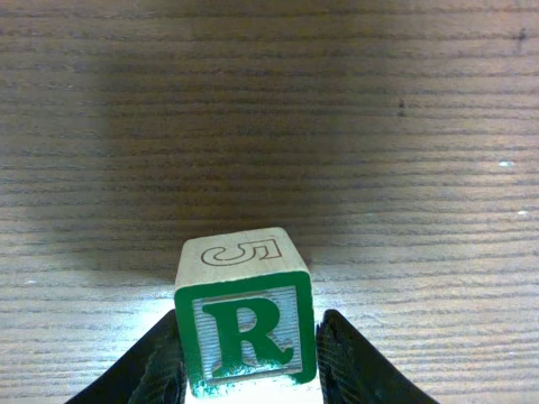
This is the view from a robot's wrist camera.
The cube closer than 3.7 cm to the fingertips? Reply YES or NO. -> YES
